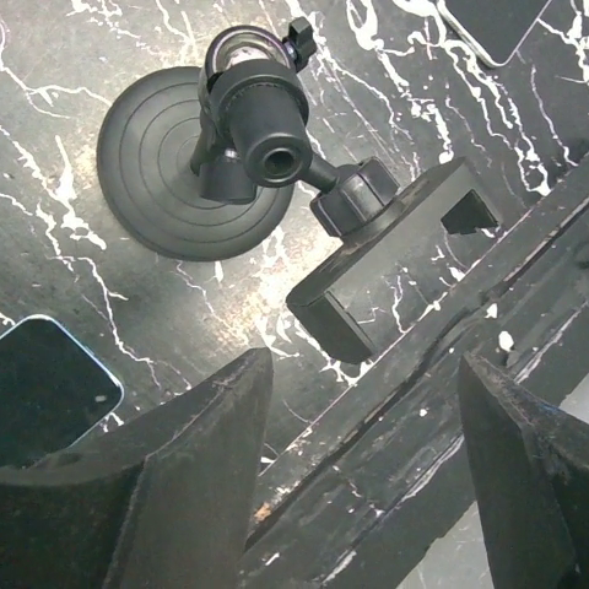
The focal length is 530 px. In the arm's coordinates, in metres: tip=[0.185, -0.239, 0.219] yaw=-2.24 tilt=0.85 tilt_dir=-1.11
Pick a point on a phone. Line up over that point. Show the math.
Phone: at (10, 410)
Going straight down, the gripper lands at: (354, 358)
Gap right in the image ≈ -0.119 m
Gap up in the image ≈ -0.062 m
Image right, in the arm's axes = (cos(yaw), sin(yaw)) = (cos(-2.24), sin(-2.24)) = (-0.620, -0.784)
Image up, in the arm's axes = (-sin(yaw), cos(yaw)) = (0.784, -0.620)
Move = gap right × image right + gap up × image up = -0.119 × (-0.620, -0.784) + (-0.062) × (0.784, -0.620) = (0.025, 0.132) m
New position = tip + move = (0.185, -0.239) + (0.025, 0.132) = (0.210, -0.107) m
Distance to move = √(0.025² + 0.132²) = 0.134 m
Lined up before moving (within 0.02 m)? 0.134 ≥ 0.02, so no
